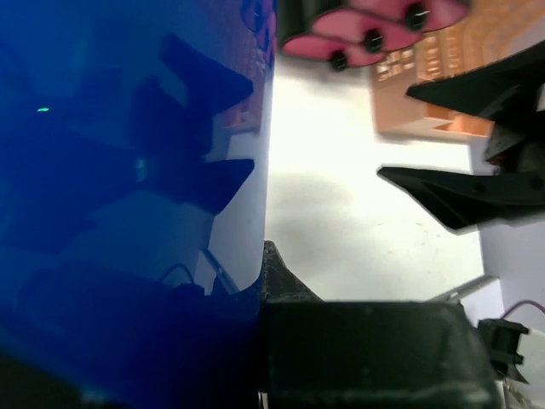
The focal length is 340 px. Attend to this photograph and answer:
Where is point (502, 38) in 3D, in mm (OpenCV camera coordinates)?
(479, -342, 670)

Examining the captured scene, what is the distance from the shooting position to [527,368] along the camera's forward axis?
1.541 ft

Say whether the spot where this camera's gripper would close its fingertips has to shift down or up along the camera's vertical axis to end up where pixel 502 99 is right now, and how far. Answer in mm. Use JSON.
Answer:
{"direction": "up", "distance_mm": 99}

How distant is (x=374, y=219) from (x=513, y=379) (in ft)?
1.035

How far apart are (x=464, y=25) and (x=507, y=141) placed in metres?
0.523

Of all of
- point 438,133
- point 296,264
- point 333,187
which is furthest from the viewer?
point 438,133

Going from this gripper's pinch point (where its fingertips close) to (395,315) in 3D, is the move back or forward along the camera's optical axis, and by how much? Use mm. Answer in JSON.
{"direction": "back", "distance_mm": 117}

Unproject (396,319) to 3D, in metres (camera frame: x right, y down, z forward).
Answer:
(0.013, 0.011, 0.032)

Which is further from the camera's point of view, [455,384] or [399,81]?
[399,81]

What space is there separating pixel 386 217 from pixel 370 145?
0.124 m

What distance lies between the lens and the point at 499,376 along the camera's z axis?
0.518m

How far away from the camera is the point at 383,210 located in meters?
0.560

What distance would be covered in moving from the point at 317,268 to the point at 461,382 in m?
0.450

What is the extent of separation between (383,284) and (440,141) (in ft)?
1.095

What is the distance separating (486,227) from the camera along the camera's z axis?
775mm

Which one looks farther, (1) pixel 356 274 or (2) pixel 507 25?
(2) pixel 507 25

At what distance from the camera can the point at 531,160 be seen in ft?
0.717

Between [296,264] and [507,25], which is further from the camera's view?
[507,25]

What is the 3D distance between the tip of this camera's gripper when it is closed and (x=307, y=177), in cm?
33.4

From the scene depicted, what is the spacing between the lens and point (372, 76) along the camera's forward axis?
1.828ft

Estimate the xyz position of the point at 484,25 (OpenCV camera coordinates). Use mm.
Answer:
(415, -348, 630)

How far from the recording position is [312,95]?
488 mm

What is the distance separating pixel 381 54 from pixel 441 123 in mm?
153

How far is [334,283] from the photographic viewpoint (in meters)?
0.486

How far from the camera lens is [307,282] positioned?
1.506 ft

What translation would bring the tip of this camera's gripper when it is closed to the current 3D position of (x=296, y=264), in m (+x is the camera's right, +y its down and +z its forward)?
(0.047, 0.060, 0.301)

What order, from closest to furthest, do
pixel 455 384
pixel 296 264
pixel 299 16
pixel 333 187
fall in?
pixel 455 384
pixel 299 16
pixel 296 264
pixel 333 187
